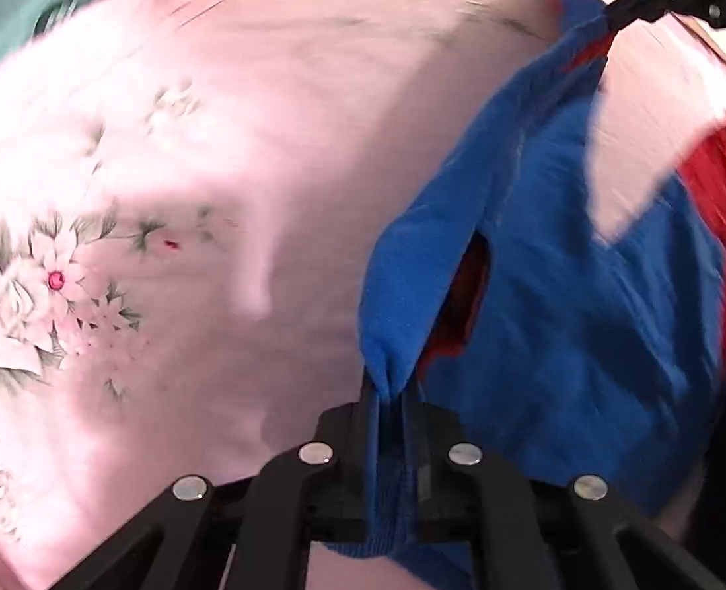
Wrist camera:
**How far is the point at [417, 498] from where the picture was taken?**
About 63 mm from the camera.

**How far is the point at [499, 382] from where the picture was taken?**
About 216 mm from the camera.

**How far is the point at [174, 253] from where the picture was taken?**
About 225 mm from the camera.

**How far is the point at [641, 231] from where the picture was taken?**
About 266 mm from the camera.

**How far is the point at [193, 400] from where the picture was taken?**
About 206 mm from the camera.

**How far is the point at [292, 389] from where the picture was taken?**
About 216 mm from the camera.

**Please report the distance between the lens and the point at [342, 83].**
275 mm.

**Report the point-to-point distance between the point at [174, 253] and the point at [292, 389].**
About 106 mm.

